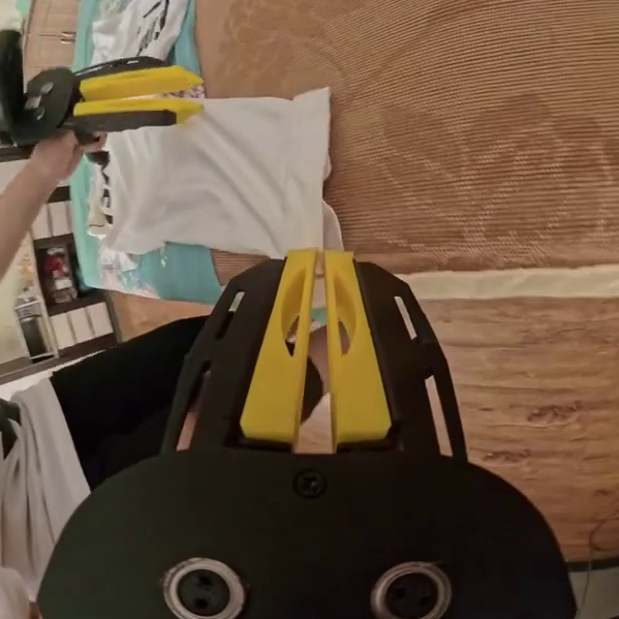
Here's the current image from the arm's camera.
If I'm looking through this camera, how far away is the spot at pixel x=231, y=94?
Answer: The estimated depth of the spot at pixel x=231, y=94 from the camera is 25.3 cm.
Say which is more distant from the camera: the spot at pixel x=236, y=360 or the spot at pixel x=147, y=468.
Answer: Of the spot at pixel x=236, y=360 and the spot at pixel x=147, y=468, the one farther from the camera is the spot at pixel x=236, y=360.
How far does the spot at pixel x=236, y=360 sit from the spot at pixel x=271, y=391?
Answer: The estimated distance from the spot at pixel x=236, y=360 to the spot at pixel x=271, y=391 is 1.3 cm.
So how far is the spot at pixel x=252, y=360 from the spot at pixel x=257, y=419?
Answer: Measured point to point, the spot at pixel x=252, y=360 and the spot at pixel x=257, y=419 are 1.6 cm apart.
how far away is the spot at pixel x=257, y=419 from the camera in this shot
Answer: The spot at pixel x=257, y=419 has a depth from the camera of 6.7 cm.
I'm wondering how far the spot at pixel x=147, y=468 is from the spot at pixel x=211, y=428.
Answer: The spot at pixel x=211, y=428 and the spot at pixel x=147, y=468 sit about 1.8 cm from each other.
